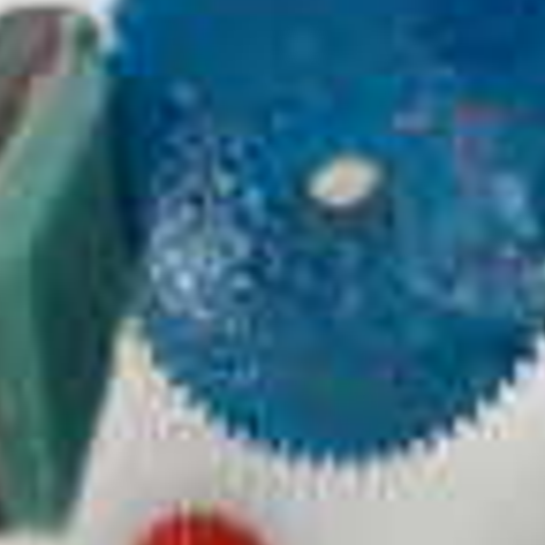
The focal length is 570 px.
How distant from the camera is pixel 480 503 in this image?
9.17 inches

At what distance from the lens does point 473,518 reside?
0.235 metres

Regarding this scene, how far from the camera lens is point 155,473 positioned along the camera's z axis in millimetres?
224

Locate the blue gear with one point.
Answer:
(329, 223)

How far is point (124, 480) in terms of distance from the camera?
8.88 inches

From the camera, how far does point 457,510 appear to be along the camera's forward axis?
0.233 m
